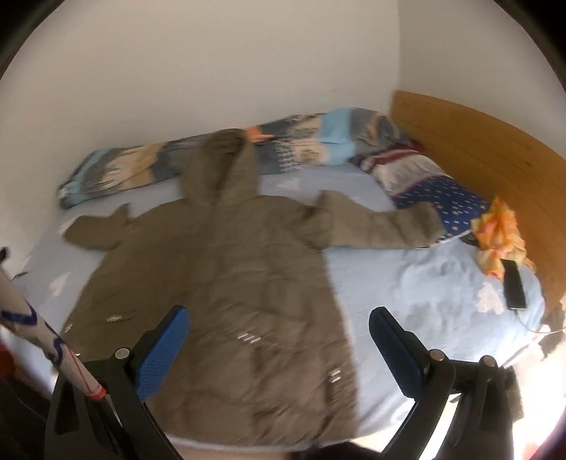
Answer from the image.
Roughly how far is pixel (x=422, y=258) from pixel (x=377, y=87) in the actual scene? (in centimetres)
121.2

How far off is pixel (x=374, y=346) from whoever took this picture? (in centimetres)
24.5

Depth to pixel (x=422, y=258), please. (in centimetres)
36.9

I need to know: is pixel (x=430, y=168) over 82 cm from the camera?
No.

Find the distance between pixel (x=377, y=87) and the camera. (in centimetres)
98.7

hey which is further back, pixel (x=232, y=305) or pixel (x=151, y=348)
pixel (x=232, y=305)

Tell me the distance between the camera and pixel (x=230, y=98). (in centimetres)
93.8

